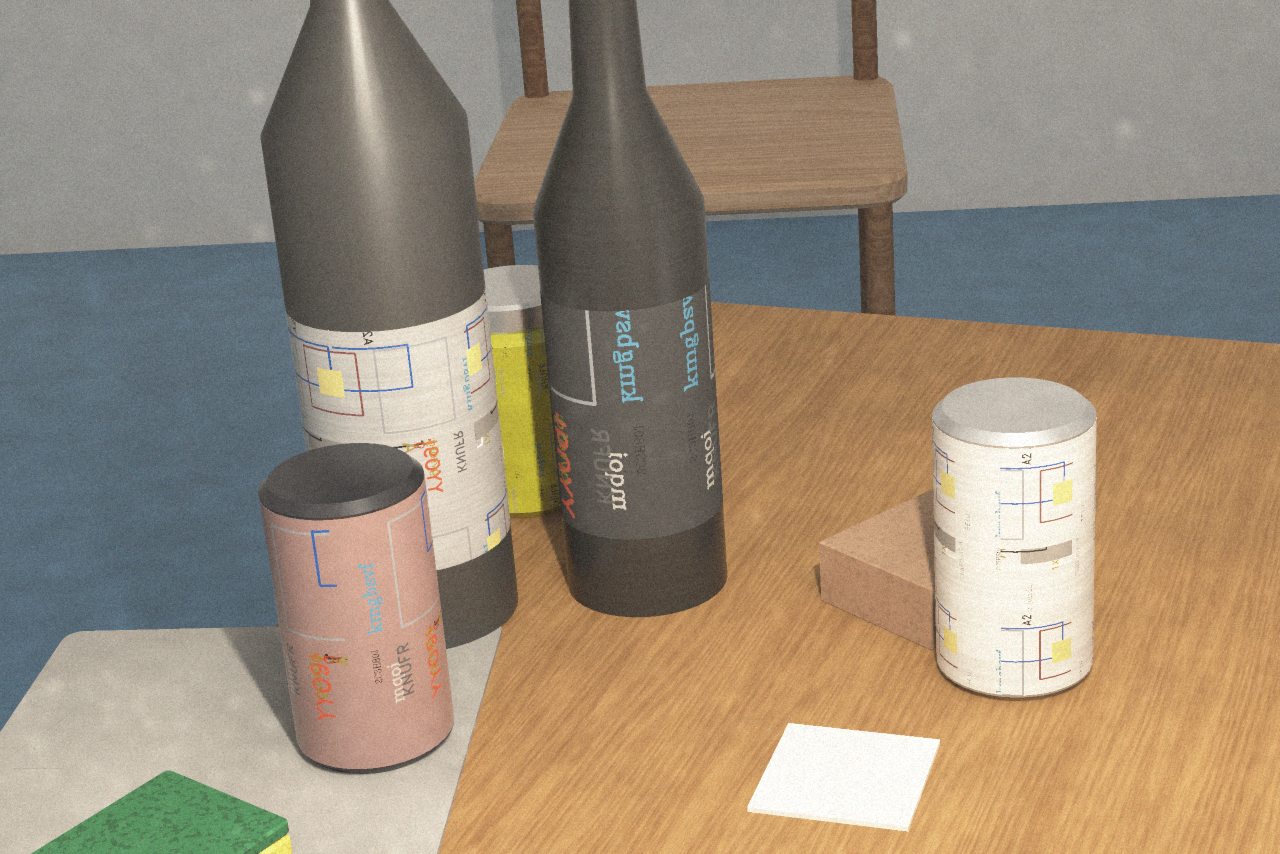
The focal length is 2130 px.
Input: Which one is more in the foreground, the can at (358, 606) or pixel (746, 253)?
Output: The can at (358, 606)
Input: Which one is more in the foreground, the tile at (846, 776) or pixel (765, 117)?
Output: The tile at (846, 776)
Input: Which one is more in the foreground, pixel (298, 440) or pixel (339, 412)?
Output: Pixel (339, 412)
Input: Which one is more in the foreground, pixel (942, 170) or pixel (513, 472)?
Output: Pixel (513, 472)
